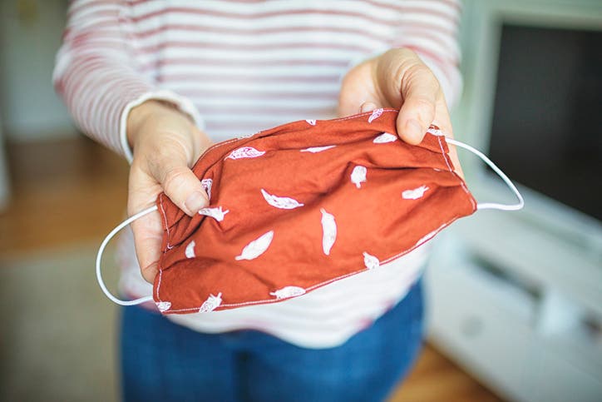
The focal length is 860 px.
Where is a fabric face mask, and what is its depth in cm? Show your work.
Position in the image: (303, 212)
Opposite edges: (100, 279), (482, 156)
Span in pixels = √((482 - 100)² + (279 - 156)²) = 401 px
Real span ≈ 24.7 cm
Distance from the camera = focal length × real span / span in pixels = 860 × 24.7 / 401 = 53.0 cm
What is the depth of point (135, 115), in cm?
59.9
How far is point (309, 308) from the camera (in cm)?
64.6
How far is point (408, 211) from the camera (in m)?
0.53
